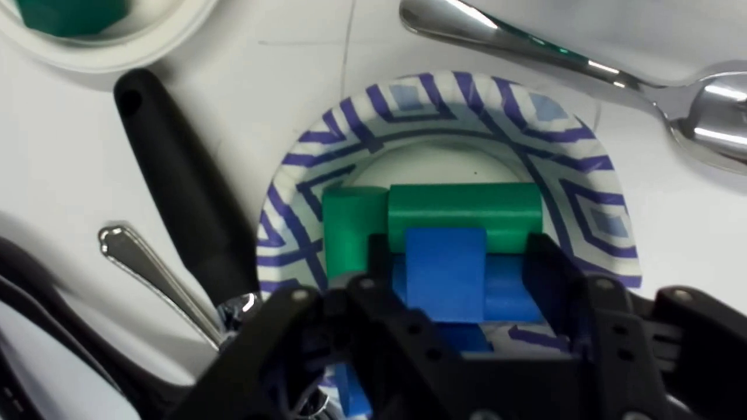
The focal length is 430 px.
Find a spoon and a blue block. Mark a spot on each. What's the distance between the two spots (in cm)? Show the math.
Spoon: at (701, 107), depth ~ 16.3 cm
Blue block: at (444, 249), depth ~ 15.1 cm
Gap in the image plane ~ 11.3 cm
Depth gap = 16.3 - 15.1 = 1.2 cm
Distance = sqrt(gap in the image plane**2 + depth gap**2) = sqrt(11.3**2 + 1.2**2) = 11.4 cm
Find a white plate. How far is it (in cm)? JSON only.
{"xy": [159, 24], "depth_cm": 18.8}
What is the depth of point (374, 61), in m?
0.190
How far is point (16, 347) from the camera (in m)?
0.248
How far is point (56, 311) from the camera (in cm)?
21.9
